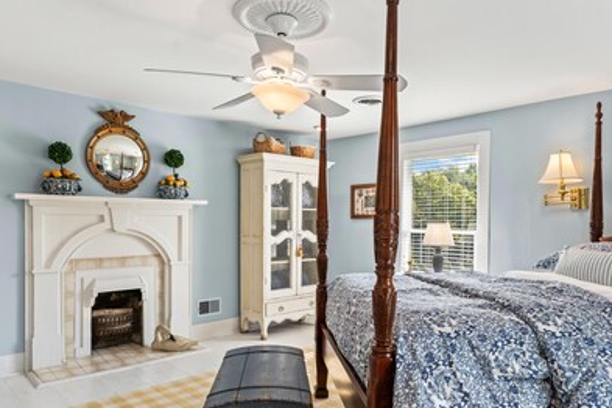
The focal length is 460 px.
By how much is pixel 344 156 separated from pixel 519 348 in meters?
4.41

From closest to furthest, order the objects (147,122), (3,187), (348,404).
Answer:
1. (348,404)
2. (3,187)
3. (147,122)

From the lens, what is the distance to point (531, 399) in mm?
1666

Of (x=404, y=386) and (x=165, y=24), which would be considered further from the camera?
(x=165, y=24)

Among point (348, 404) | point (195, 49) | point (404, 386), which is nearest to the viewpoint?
point (404, 386)

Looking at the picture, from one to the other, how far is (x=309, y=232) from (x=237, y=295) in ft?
3.56

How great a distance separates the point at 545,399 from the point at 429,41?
2085 mm

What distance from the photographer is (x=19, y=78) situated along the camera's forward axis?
383cm

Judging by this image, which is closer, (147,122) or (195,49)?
(195,49)

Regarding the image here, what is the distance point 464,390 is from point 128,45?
2765 millimetres

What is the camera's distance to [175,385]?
11.7 ft

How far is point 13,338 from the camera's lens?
152 inches

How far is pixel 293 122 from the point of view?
16.9ft

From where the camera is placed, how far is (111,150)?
4.41 meters

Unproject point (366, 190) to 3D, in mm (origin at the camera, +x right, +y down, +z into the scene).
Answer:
(766, -152, 5699)

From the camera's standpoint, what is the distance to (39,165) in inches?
160

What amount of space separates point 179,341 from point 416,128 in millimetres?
3377

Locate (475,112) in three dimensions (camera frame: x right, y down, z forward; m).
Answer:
(1.69, -0.89, 4.54)

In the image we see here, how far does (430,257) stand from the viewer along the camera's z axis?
16.6 ft

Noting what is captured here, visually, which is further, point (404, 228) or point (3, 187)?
point (404, 228)

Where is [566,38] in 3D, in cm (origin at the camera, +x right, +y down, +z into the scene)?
(155, -98, 272)

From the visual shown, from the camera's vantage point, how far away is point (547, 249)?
3938 mm

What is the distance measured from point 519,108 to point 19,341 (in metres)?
4.79
